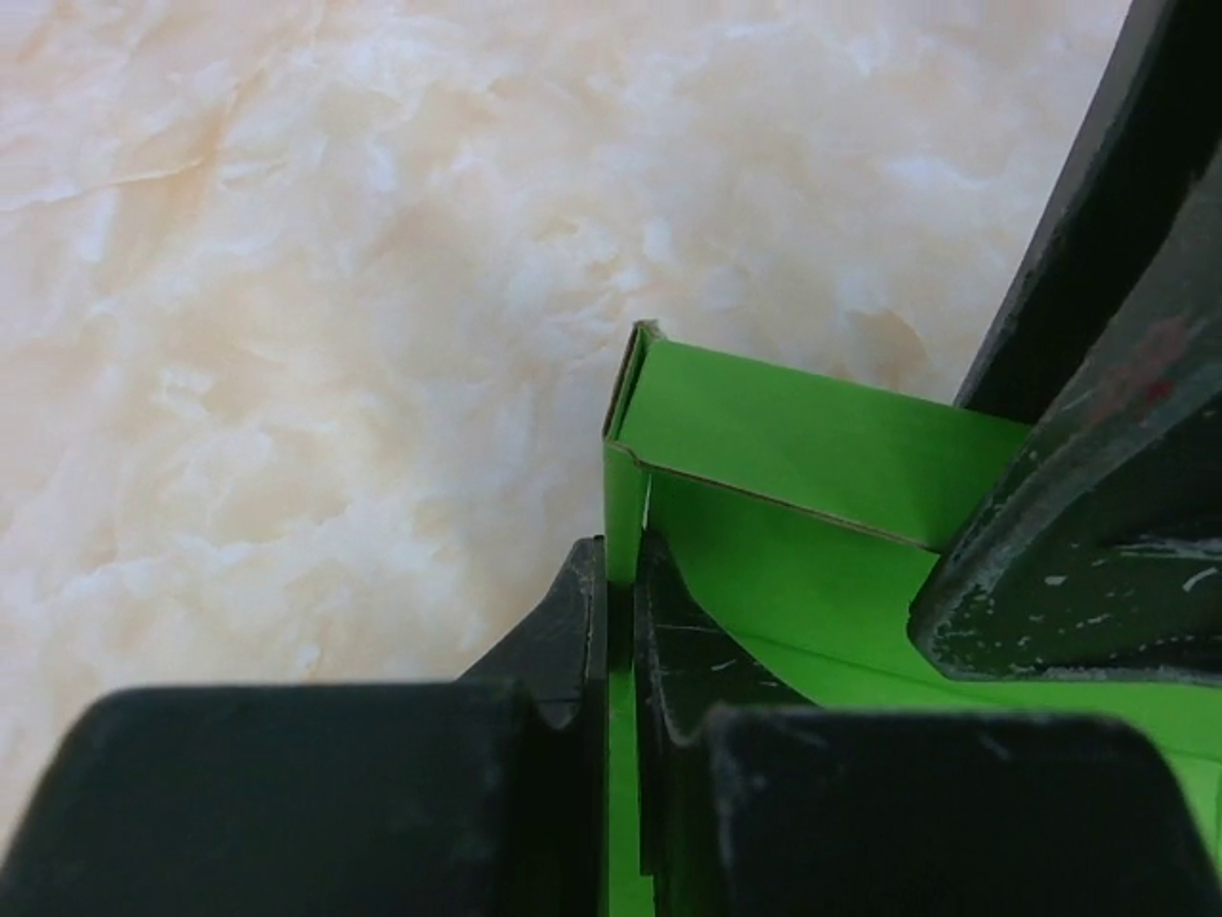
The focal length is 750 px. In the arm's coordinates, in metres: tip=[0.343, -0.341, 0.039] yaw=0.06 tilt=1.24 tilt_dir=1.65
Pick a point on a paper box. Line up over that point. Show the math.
Paper box: pixel (802, 440)
Where the gripper would land: (625, 555)
Offset right in the image ≈ 0.027 m
Offset up in the image ≈ 0.001 m
Image right, in the arm's axes = (cos(yaw), sin(yaw)) = (cos(0.06), sin(0.06)) = (0.998, 0.060)
Image up, in the arm's axes = (-sin(yaw), cos(yaw)) = (-0.060, 0.998)
Move = offset right × image right + offset up × image up = 0.027 × (0.998, 0.060) + 0.001 × (-0.060, 0.998) = (0.027, 0.003) m
Target = tip + move = (0.343, -0.341) + (0.027, 0.003) = (0.370, -0.338) m
Distance to move = √(0.027² + 0.003²) = 0.027 m
Lined up already (within 0.02 m)? 0.027 ≥ 0.02, so no
